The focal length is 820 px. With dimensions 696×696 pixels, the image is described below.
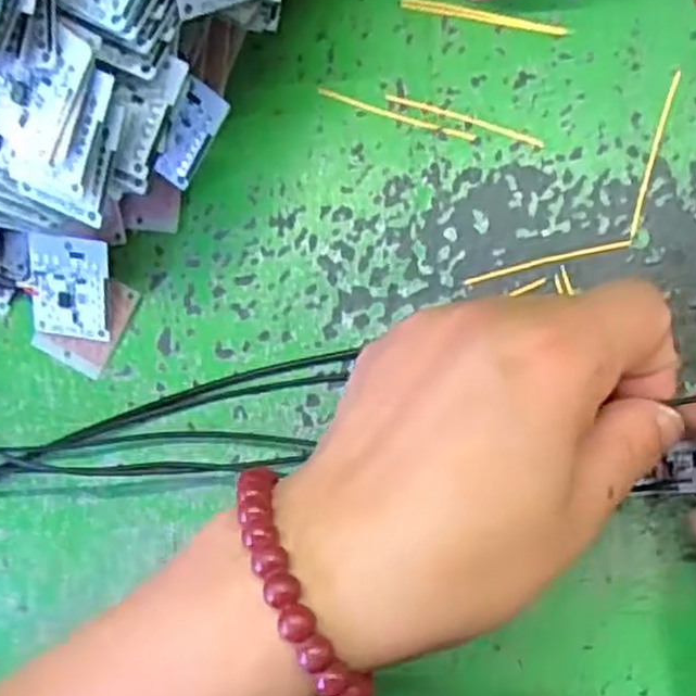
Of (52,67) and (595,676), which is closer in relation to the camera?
(52,67)

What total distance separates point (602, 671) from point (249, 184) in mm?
194

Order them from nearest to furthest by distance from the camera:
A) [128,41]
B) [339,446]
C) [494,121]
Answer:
[339,446] < [128,41] < [494,121]

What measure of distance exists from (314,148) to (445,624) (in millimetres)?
165

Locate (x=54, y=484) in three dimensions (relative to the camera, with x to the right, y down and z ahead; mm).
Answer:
(-97, 46, 281)

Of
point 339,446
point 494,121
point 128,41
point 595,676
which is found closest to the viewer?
point 339,446

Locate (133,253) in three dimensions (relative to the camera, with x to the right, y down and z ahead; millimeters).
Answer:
(-69, -30, 283)

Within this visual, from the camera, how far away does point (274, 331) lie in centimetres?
27.4

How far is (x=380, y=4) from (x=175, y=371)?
13.6cm

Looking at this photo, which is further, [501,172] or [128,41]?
[501,172]

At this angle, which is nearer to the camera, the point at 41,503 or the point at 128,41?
the point at 128,41

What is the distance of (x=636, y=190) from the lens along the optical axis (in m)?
0.260

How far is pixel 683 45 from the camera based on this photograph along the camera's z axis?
0.861 ft

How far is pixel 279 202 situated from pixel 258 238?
13 mm

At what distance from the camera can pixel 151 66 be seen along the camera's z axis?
22.6cm

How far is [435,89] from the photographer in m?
0.275

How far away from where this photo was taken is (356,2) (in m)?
0.282

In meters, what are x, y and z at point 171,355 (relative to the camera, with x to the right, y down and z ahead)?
(-0.057, 0.003, 0.278)

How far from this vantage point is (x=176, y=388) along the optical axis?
0.277m

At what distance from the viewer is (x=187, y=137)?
266 mm

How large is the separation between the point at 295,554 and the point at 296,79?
166 millimetres

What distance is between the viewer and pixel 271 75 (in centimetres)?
28.3

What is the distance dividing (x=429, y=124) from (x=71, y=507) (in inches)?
6.76
